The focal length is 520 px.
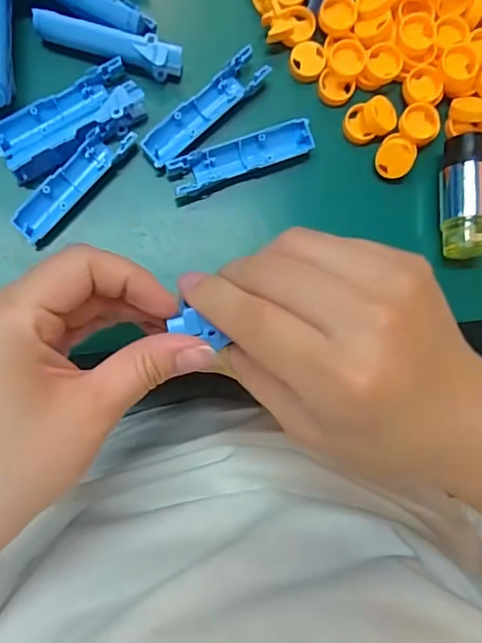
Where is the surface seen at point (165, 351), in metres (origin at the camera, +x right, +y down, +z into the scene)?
(-0.031, 0.013, 0.204)

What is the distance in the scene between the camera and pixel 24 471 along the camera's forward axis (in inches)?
6.76

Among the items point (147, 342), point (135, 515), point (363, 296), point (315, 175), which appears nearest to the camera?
point (363, 296)

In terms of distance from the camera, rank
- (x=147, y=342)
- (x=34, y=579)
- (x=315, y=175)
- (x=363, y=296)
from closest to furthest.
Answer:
(x=363, y=296)
(x=147, y=342)
(x=34, y=579)
(x=315, y=175)

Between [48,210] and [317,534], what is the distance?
0.738 feet

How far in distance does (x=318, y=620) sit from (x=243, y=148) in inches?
9.26

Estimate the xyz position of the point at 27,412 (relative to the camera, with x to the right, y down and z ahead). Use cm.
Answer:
(-7.5, 3.2, 17.3)

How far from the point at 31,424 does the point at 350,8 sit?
0.270 meters

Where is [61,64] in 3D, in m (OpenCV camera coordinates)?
(-0.102, -0.143, 0.295)

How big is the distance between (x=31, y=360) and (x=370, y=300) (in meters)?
0.118

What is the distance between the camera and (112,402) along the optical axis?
193 millimetres

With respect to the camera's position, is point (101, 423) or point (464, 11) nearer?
point (101, 423)

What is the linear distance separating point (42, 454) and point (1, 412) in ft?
0.068

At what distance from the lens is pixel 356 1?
0.980ft

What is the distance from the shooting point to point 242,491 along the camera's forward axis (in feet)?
0.984

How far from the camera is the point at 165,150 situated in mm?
285

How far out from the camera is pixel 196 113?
28.8 cm

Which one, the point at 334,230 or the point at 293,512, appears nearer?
the point at 293,512

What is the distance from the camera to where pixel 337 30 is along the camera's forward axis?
298 millimetres

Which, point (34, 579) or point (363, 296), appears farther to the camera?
point (34, 579)

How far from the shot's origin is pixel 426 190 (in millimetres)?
309

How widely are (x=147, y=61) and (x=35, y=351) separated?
0.577 feet

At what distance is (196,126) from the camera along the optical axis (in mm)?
288
